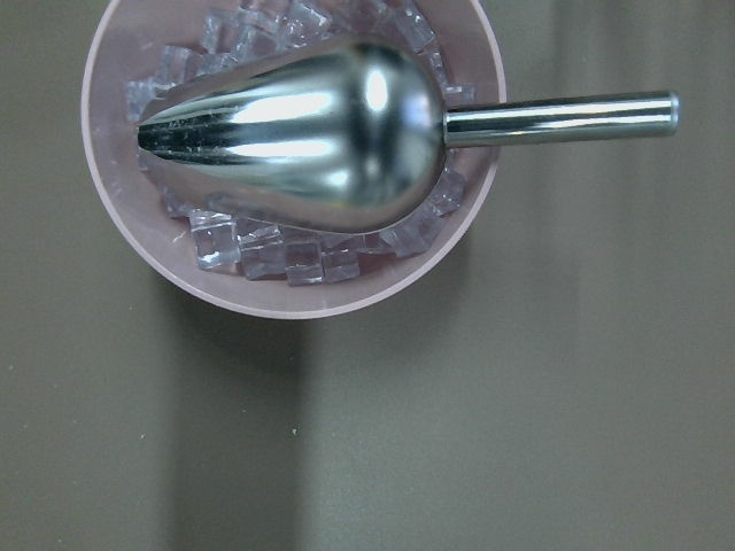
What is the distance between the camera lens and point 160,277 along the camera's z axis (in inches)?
13.60

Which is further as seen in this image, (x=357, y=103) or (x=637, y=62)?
(x=637, y=62)

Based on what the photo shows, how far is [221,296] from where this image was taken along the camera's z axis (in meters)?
0.25

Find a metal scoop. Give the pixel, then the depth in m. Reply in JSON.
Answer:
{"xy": [294, 131], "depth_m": 0.240}

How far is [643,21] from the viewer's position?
34.3 centimetres

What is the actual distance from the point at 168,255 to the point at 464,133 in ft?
0.50

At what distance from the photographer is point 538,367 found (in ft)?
1.12

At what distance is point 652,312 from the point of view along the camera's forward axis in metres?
0.34

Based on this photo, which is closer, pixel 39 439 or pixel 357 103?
pixel 357 103

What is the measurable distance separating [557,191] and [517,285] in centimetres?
6.6

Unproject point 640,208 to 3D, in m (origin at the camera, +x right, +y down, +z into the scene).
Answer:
(0.175, -0.042, 0.342)

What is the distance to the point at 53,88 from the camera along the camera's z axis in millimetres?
348

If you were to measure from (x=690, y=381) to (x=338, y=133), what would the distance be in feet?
0.91

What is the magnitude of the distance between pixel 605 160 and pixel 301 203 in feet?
0.69

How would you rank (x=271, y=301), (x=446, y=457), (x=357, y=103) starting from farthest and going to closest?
(x=446, y=457), (x=271, y=301), (x=357, y=103)

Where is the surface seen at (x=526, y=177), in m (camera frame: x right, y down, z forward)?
(0.102, -0.062, 0.343)

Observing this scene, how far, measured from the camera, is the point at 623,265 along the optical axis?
1.121ft

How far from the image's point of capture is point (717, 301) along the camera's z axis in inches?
13.41
